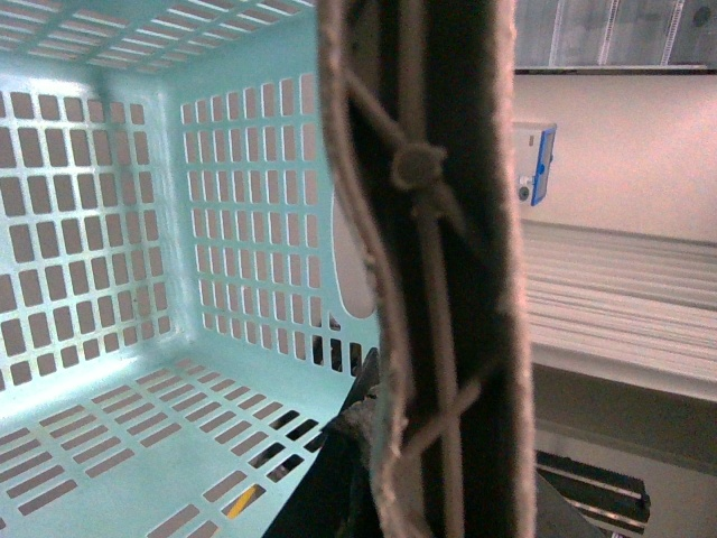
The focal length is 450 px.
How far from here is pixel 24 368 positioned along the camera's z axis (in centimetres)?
27.7

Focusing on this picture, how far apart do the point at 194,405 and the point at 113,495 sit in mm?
74

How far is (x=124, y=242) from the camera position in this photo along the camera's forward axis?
309 mm

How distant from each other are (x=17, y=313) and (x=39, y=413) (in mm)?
68

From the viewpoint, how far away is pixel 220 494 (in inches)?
9.39

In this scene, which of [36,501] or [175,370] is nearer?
[36,501]

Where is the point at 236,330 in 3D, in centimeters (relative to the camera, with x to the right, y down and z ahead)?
(-8.9, 4.0, 32.8)

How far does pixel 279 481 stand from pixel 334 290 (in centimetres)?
11.2

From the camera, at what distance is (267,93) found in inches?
10.41

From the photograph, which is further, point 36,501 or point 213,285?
point 213,285

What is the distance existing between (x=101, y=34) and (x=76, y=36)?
0.042 feet

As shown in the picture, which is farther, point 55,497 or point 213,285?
point 213,285

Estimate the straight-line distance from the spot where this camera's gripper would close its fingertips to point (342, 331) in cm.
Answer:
17.5

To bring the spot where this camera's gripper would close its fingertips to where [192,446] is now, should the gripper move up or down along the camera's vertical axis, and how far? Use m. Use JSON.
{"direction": "down", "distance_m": 0.082}

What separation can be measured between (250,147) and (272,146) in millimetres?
19

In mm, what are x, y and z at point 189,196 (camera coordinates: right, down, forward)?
(-121, -56, 322)

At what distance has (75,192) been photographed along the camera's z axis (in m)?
0.278

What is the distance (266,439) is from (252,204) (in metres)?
0.150

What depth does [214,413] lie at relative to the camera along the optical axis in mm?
294

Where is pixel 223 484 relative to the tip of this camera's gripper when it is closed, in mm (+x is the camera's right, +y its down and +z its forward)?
(-83, 94, 143)

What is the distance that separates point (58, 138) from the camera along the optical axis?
0.872ft

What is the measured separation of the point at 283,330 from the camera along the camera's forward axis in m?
0.303

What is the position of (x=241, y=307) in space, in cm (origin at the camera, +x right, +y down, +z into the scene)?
(-8.4, 2.4, 32.2)

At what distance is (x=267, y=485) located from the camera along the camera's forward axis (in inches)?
9.63
